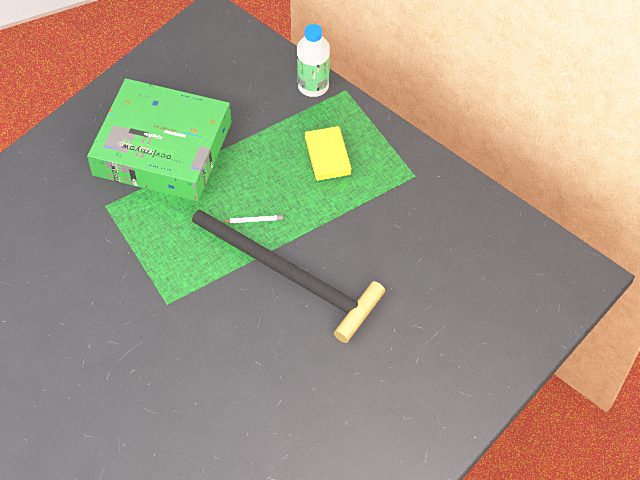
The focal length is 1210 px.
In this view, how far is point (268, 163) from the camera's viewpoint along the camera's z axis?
2.109 m

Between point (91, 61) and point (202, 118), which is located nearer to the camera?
point (202, 118)

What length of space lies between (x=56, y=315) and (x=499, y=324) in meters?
0.712

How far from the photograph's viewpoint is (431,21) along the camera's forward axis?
7.620ft

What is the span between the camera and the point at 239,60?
2236 mm

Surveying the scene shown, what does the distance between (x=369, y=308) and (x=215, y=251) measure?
28.0 cm

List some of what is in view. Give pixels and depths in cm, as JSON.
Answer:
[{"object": "sponge", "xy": [328, 154], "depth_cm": 208.9}, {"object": "box", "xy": [160, 139], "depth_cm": 206.4}]

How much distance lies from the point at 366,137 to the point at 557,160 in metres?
0.425

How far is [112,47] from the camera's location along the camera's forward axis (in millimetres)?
3455

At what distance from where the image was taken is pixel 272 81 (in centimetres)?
221.0

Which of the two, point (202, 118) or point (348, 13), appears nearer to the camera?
point (202, 118)

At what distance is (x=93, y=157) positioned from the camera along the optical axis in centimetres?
204.4

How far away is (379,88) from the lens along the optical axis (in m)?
2.608

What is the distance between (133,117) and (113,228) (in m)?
0.201

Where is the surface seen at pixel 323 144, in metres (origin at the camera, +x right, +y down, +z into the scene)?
(0.006, -0.166, 2.100)

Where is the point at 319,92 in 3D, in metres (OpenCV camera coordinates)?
(-0.001, -0.266, 2.184)

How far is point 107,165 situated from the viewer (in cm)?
205.2
